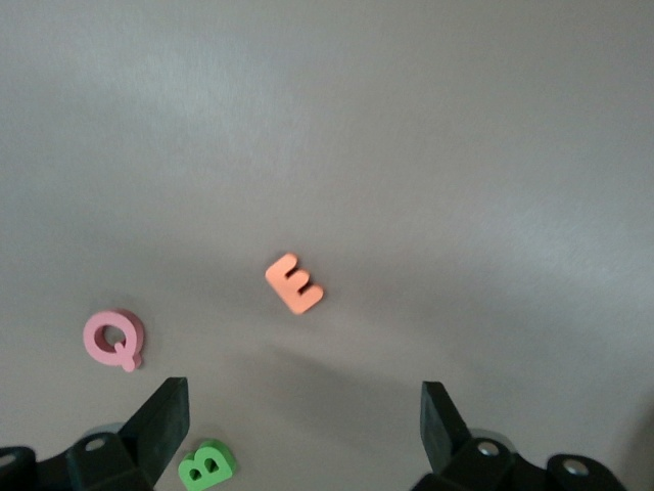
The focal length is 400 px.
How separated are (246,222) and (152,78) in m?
0.093

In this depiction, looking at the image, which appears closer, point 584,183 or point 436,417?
point 436,417

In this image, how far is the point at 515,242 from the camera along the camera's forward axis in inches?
8.80

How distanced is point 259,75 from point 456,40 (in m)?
0.107

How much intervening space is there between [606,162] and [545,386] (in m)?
0.134

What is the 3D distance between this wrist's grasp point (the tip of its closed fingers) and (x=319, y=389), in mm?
77

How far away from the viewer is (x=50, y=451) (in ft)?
0.812

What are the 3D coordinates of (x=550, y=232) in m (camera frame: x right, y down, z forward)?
(0.124, -0.010, 0.223)

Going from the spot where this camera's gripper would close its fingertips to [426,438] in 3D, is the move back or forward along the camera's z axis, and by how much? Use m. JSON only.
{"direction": "back", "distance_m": 0.024}

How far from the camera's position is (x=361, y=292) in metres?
0.229

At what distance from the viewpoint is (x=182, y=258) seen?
228 mm

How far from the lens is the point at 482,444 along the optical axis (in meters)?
0.106

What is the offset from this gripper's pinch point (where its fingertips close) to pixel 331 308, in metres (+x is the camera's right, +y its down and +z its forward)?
(0.011, -0.028, 0.067)

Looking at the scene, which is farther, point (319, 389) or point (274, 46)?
point (319, 389)

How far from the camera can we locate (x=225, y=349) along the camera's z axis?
23.6 centimetres

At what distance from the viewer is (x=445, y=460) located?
11.6cm

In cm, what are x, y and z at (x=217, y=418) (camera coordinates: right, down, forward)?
(-7.0, 10.4, 24.2)

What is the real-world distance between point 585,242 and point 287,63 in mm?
193

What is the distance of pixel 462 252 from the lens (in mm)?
225

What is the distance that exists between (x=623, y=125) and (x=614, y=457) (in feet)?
0.651

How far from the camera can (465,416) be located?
240 millimetres

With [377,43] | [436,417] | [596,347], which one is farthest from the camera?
[596,347]

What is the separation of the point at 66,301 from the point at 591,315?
1.012 feet

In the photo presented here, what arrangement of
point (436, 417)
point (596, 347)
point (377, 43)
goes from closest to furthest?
point (436, 417) < point (377, 43) < point (596, 347)

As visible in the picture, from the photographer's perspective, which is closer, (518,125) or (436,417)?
(436,417)

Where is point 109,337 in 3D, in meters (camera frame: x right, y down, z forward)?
(-0.132, 0.052, 0.236)

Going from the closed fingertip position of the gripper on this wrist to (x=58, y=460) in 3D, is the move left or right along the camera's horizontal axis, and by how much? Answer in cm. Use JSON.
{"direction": "left", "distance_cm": 6.2}
